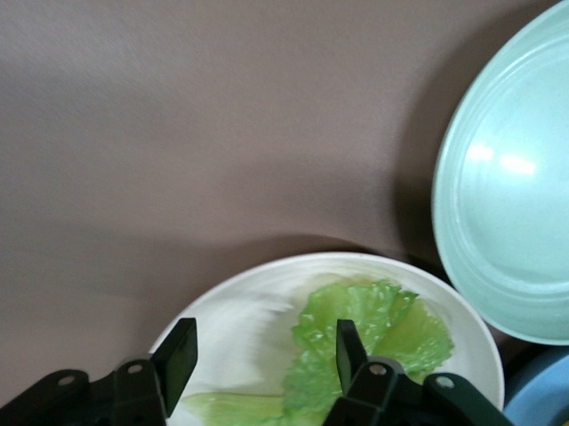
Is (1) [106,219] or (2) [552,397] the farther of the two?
(2) [552,397]

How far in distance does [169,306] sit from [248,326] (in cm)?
5.0

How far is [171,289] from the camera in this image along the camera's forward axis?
8.14 inches

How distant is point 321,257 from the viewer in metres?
0.179

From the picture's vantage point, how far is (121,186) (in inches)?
7.45

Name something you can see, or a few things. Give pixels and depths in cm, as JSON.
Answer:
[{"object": "beige plate", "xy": [240, 311], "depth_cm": 19.8}, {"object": "lettuce", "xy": [386, 330], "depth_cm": 19.9}]

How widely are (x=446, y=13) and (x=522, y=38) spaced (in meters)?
0.040

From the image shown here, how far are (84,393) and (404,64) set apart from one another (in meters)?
0.203

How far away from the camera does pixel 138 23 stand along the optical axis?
0.170 metres

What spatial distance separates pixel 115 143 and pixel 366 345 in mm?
178

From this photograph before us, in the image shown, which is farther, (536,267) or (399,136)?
(536,267)

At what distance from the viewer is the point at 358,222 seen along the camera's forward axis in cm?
20.6

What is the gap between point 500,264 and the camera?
211 millimetres

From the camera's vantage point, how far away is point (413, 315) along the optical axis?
200mm

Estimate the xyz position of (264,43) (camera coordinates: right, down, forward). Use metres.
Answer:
(-0.012, -0.090, 0.177)

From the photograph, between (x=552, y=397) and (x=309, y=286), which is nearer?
(x=309, y=286)

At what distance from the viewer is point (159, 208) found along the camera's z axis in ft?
0.637

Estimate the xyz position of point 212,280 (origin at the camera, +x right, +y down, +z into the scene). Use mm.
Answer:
(-45, 39, 208)
